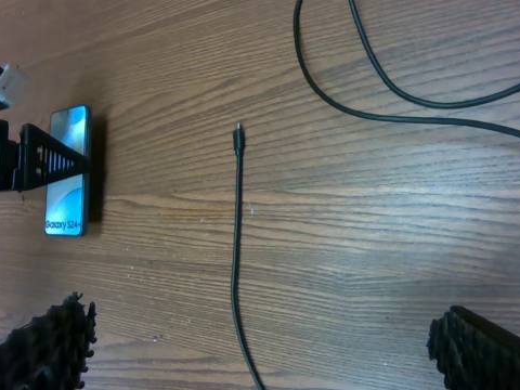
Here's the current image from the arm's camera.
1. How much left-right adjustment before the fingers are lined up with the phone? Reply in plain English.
To line the gripper up with the phone, it needs to move 24.6 centimetres to the left.
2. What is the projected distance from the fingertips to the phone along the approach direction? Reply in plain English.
Measured along the approach axis, the fingertips are short of the phone by 35.0 centimetres.
